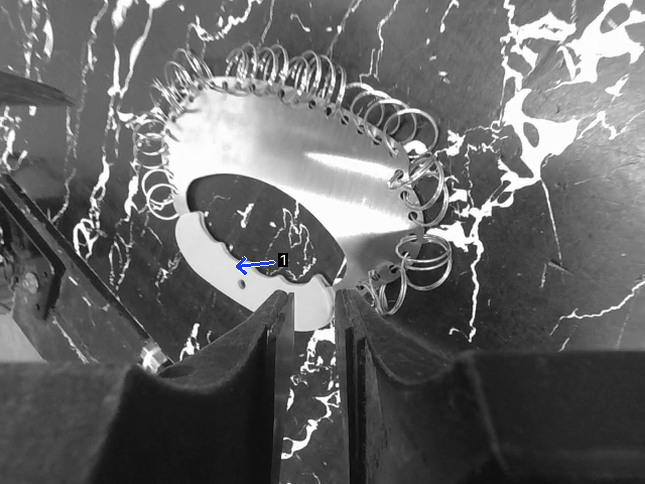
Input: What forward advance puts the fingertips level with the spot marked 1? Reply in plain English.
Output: It's 5.5 centimeters.
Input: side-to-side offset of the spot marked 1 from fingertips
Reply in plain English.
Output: It's 4.1 centimeters left.
